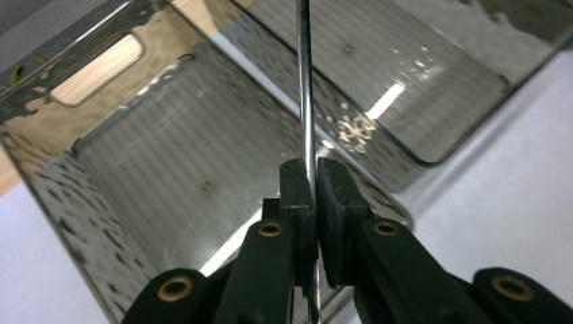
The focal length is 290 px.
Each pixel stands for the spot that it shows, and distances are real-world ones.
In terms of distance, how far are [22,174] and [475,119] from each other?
336mm

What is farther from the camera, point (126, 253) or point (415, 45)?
point (415, 45)

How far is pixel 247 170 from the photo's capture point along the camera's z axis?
0.824ft

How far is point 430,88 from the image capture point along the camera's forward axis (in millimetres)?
262

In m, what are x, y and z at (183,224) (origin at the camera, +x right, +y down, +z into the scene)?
(-0.085, 0.052, 0.242)

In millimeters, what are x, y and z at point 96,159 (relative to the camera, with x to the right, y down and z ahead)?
(-176, -2, 270)

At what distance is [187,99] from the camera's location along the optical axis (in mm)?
281

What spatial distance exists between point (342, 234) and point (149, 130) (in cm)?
25.5

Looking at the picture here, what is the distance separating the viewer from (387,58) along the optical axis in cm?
27.6

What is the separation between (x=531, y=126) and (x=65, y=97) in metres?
0.394

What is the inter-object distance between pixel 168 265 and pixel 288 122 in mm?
148

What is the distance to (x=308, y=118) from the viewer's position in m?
0.098

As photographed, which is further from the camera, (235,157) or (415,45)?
(415,45)

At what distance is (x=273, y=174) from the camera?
24.8 centimetres

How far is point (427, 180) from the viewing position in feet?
0.778

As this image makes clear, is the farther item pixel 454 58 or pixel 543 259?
pixel 454 58

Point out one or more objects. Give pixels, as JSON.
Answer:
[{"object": "chopstick", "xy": [307, 81]}]

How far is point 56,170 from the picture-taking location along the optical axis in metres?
0.226
